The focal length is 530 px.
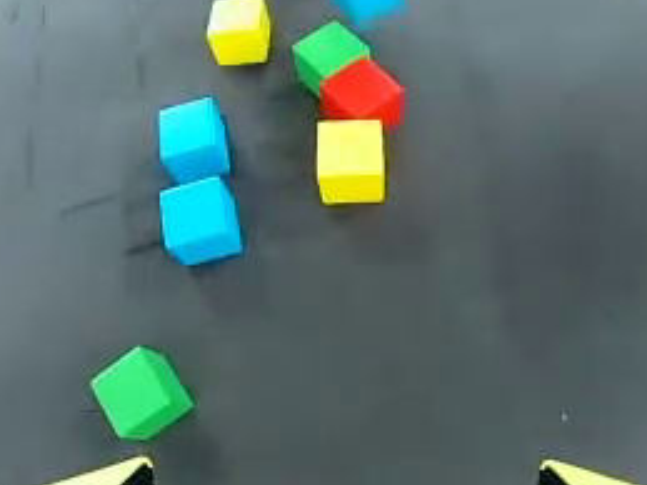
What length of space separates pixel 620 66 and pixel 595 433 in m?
0.222

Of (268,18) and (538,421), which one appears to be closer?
(538,421)

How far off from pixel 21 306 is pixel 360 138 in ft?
0.685

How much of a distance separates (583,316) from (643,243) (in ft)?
0.183

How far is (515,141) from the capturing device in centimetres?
26.8

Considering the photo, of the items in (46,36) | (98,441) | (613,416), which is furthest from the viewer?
(46,36)

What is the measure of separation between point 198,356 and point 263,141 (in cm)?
11.9

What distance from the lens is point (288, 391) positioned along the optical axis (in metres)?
0.234

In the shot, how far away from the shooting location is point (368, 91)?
0.252 m

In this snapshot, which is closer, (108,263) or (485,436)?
(485,436)

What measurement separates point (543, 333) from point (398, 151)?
119 millimetres

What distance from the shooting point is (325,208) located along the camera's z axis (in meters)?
0.265

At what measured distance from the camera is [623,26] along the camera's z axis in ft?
0.959

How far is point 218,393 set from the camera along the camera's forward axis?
237 millimetres

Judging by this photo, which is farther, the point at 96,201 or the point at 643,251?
the point at 96,201

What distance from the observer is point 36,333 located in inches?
10.13

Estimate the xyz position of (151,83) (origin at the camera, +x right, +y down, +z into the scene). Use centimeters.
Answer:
(-10.8, -10.0, 30.8)

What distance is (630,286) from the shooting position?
9.18 inches

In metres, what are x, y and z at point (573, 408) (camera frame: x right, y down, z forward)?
(0.116, 0.076, 0.216)

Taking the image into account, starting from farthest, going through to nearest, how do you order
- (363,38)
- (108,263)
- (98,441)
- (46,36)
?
(46,36)
(363,38)
(108,263)
(98,441)

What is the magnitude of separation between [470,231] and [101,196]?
0.203m

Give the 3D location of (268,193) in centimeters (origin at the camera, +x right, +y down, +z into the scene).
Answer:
(-2.8, -2.5, 27.1)

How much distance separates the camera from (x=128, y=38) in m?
0.326
